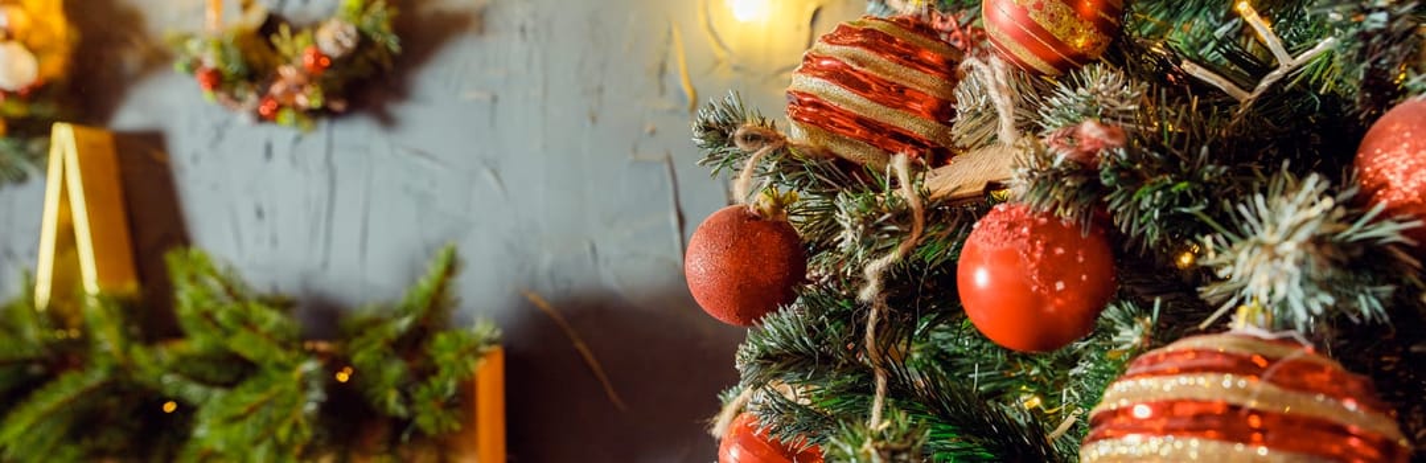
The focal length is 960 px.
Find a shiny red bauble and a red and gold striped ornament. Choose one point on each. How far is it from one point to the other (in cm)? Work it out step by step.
Shiny red bauble: pixel (1034, 279), depth ≈ 34.9 cm
Red and gold striped ornament: pixel (876, 91), depth ≈ 45.6 cm
Difference in the image plane ≈ 9.2 cm
Depth difference = 45.6 − 34.9 = 10.7 cm
Distance = √(difference in the image plane² + depth difference²) = √(9.2² + 10.7²) = 14.1 cm
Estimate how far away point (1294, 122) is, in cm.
41.2
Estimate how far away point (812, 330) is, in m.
0.470
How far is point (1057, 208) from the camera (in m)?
0.358
